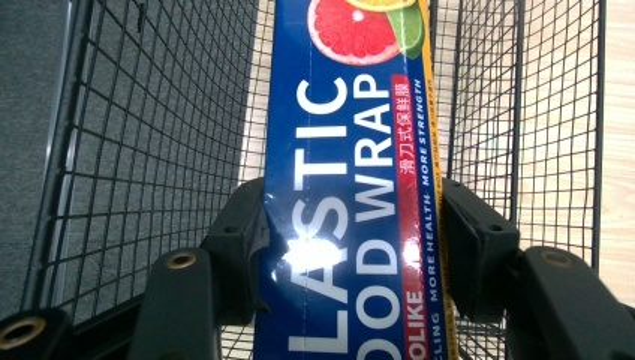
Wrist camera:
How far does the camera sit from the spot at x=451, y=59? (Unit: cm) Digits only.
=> 33.5
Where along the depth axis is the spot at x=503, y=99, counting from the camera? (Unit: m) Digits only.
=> 0.335
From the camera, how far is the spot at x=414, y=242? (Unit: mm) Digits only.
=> 79
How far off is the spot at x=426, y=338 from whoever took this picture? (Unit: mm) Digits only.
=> 75
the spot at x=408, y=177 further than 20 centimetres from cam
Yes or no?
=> No
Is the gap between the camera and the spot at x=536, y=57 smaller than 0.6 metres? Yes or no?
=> Yes
